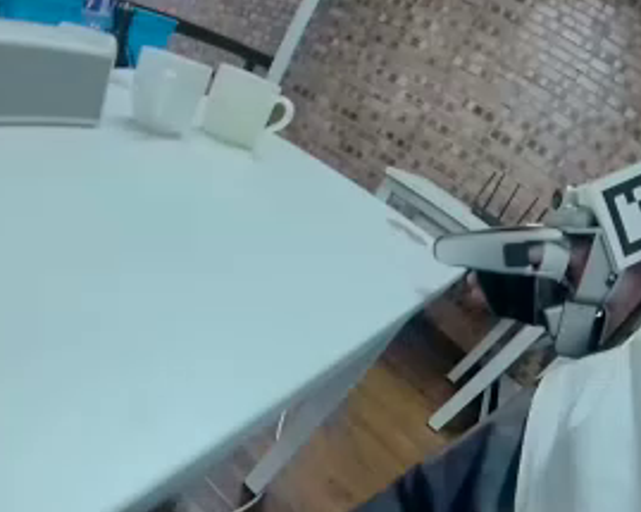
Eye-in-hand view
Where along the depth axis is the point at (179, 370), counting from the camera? 12.4 centimetres.
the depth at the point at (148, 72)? I'd estimate 36.5 centimetres.
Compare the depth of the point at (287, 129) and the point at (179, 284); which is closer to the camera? Should be the point at (179, 284).
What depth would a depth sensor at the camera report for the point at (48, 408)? 8.3 centimetres.
